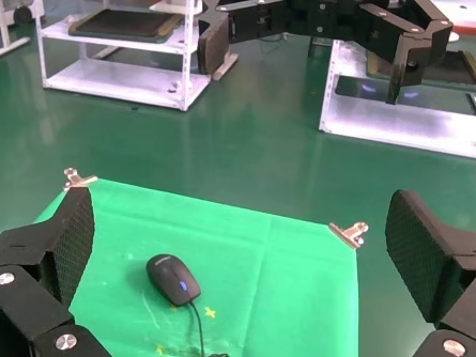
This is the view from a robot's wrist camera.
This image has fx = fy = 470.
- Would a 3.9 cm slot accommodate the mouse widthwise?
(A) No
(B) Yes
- (A)
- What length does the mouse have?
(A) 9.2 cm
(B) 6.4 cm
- (A)
